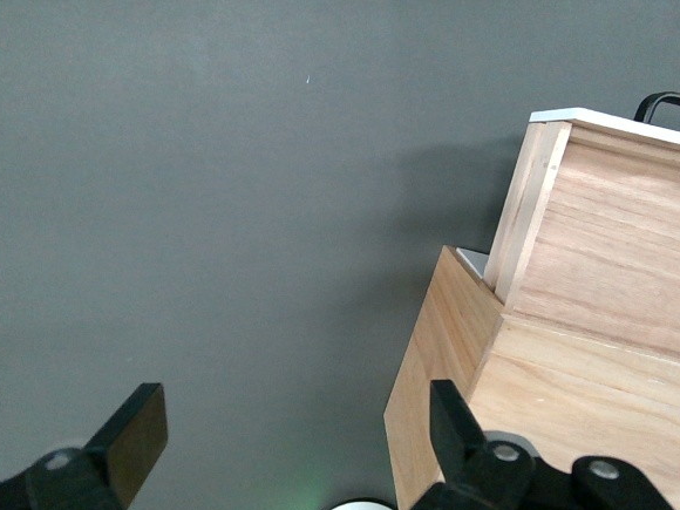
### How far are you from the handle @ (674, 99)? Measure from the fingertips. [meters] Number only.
0.400

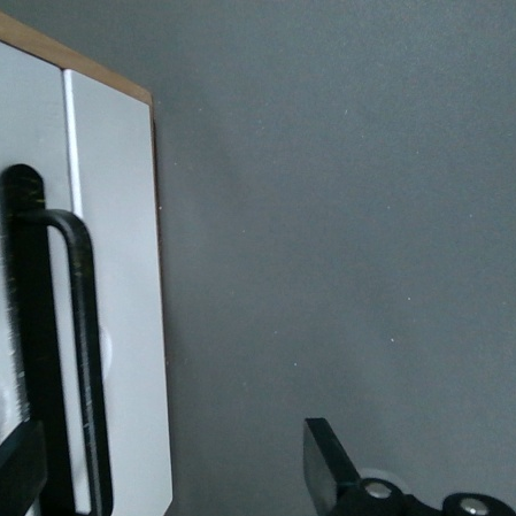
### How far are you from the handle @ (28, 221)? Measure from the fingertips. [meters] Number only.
0.119

